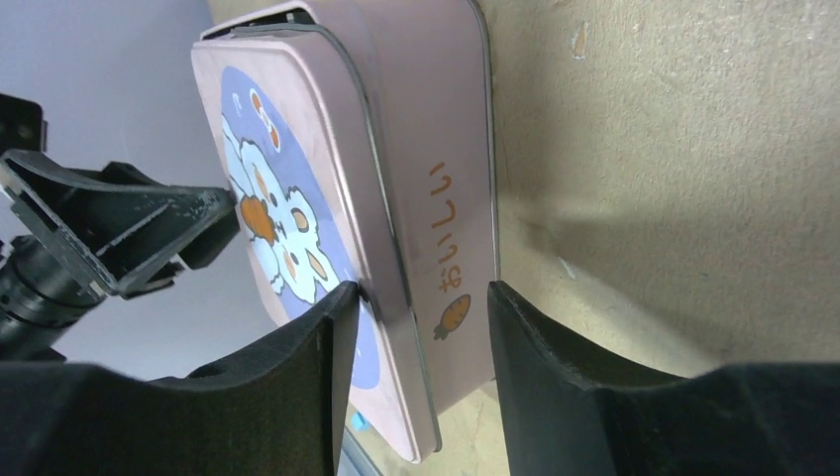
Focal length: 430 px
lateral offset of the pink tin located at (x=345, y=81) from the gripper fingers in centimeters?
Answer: Left: 2.1 cm
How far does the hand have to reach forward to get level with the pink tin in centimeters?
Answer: Approx. 2.5 cm
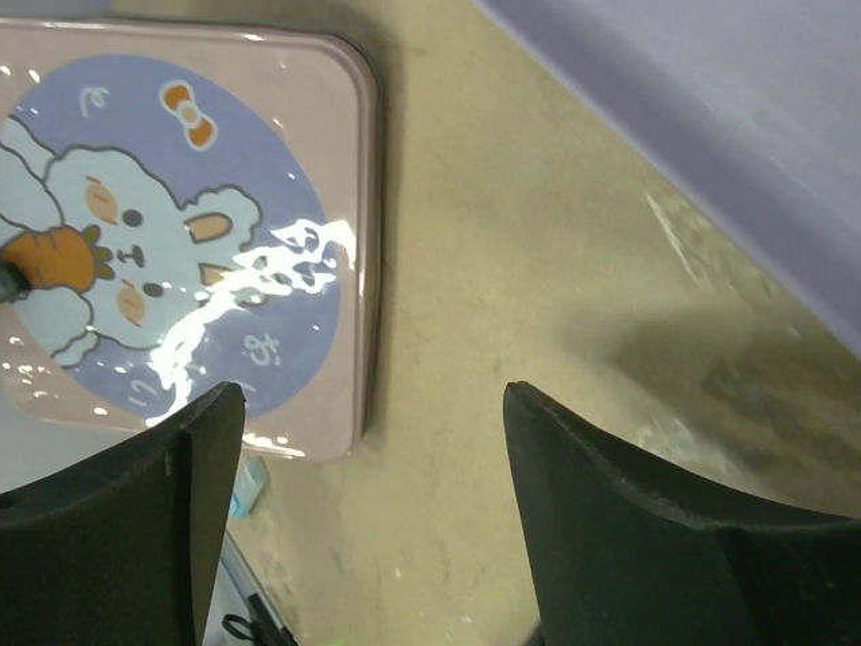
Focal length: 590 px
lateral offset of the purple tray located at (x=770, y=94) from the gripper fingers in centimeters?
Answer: Right: 7.1 cm
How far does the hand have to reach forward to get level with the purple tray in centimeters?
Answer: Approx. 1.6 cm
